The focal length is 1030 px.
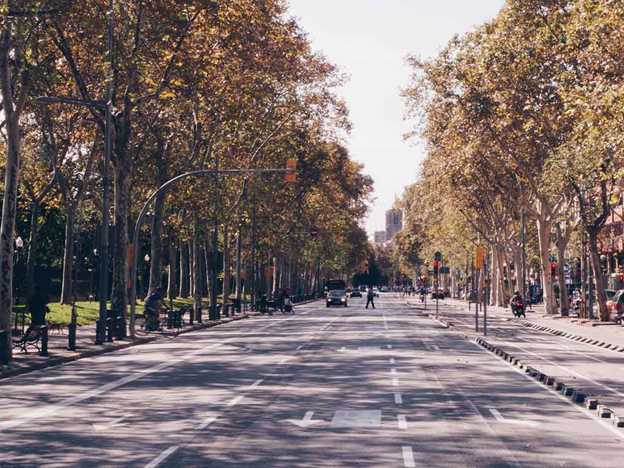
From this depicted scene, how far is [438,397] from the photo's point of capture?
660 inches

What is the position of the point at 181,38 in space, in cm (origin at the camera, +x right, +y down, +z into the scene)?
(-442, -663, 3521)

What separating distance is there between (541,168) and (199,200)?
18.1 metres

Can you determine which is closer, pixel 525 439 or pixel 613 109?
pixel 525 439

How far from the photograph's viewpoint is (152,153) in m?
46.6

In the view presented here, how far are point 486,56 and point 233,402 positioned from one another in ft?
108

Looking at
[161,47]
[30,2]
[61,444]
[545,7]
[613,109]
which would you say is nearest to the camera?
[61,444]

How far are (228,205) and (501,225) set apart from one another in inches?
1005

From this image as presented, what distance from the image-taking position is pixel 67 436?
1262cm

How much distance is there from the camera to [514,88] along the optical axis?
46678 millimetres

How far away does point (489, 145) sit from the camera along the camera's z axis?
5195 centimetres

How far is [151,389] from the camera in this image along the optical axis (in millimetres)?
18469

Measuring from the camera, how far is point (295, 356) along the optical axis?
1062 inches

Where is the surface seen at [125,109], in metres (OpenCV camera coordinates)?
(-6.34, -4.25, 35.41)

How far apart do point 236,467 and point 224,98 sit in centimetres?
3404

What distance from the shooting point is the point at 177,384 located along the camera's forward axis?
19.5 meters

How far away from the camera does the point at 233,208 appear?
58592mm

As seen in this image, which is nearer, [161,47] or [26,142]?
[161,47]

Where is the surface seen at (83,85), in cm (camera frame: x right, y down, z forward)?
(-757, -493, 3467)

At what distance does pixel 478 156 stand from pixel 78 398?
133 ft

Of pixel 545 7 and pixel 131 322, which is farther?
pixel 545 7

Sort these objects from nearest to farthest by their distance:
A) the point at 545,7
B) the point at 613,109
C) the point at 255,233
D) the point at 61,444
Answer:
the point at 61,444 < the point at 613,109 < the point at 545,7 < the point at 255,233

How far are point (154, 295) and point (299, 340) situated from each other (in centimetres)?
846
